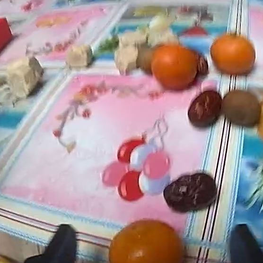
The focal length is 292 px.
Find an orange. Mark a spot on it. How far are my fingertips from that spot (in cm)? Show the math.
Where the fingertips would meet: at (154, 237), depth ≈ 12.9 cm
Orange: at (146, 260), depth ≈ 10.6 cm
Forward = object depth - fingertip depth = 10.6 - 12.9 = -2.3 cm
Right of the fingertips ≈ -0.3 cm
Down from the fingertips ≈ 0.3 cm
Total distance = sqrt(forward^2 + right^2 + down^2) = sqrt((-2.3)^2 + (-0.3)^2 + 0.3^2) = 2.3 cm
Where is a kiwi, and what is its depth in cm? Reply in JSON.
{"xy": [241, 106], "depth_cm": 16.9}
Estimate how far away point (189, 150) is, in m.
0.175
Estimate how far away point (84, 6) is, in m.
0.361
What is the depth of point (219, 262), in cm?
12.7
